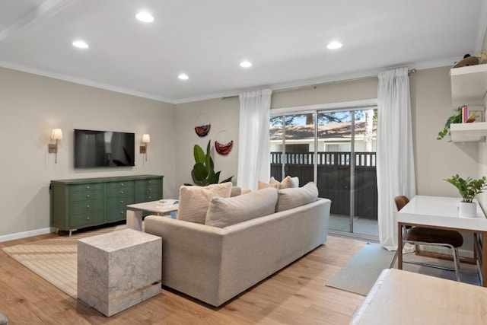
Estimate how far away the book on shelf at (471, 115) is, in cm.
317.3
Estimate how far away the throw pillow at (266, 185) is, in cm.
384.2
